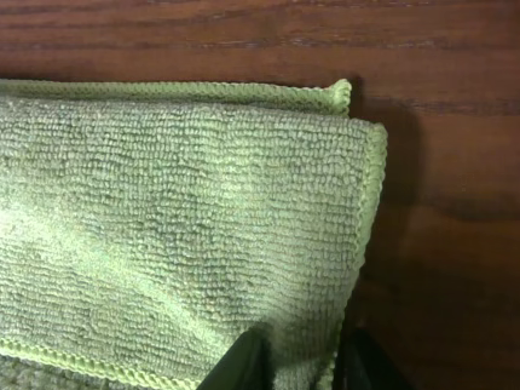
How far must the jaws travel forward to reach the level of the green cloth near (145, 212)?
about 0.021 meters

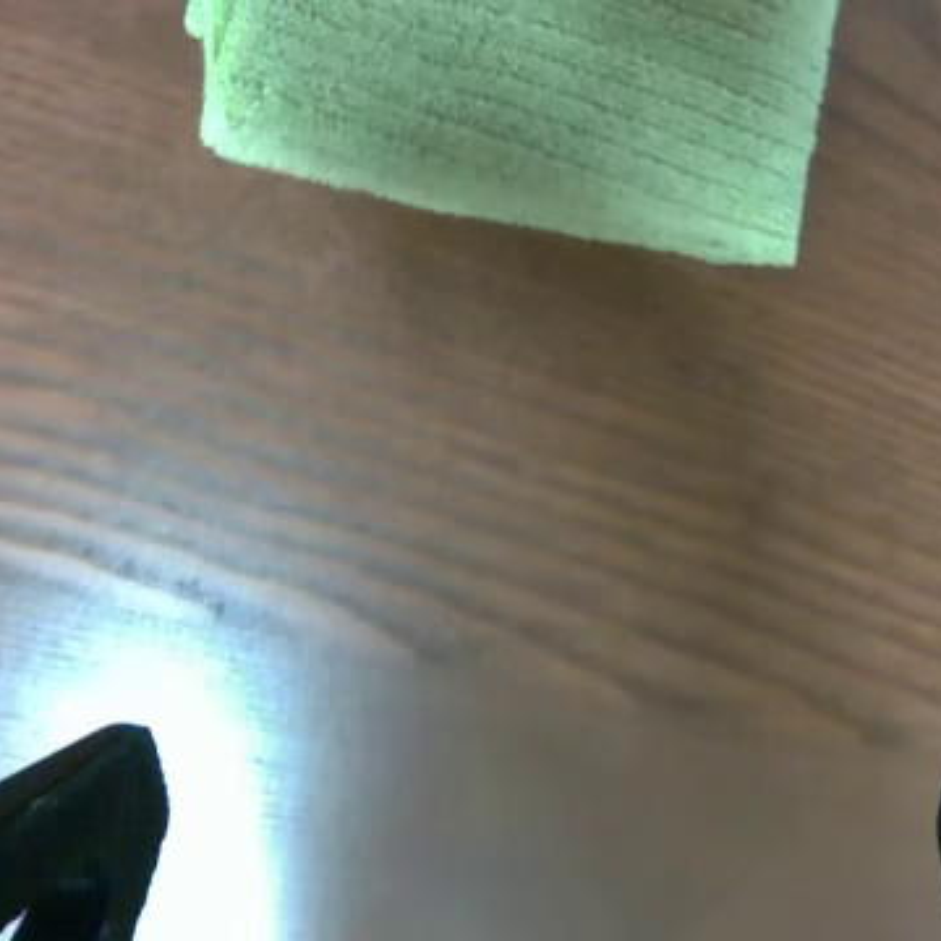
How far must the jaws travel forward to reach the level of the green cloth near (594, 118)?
about 0.164 meters

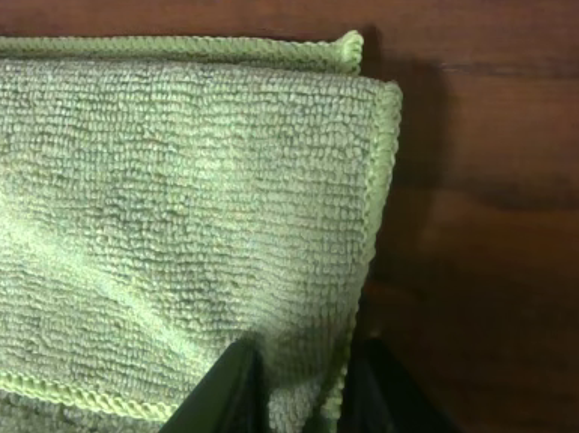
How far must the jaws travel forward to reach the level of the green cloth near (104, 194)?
about 0.026 meters

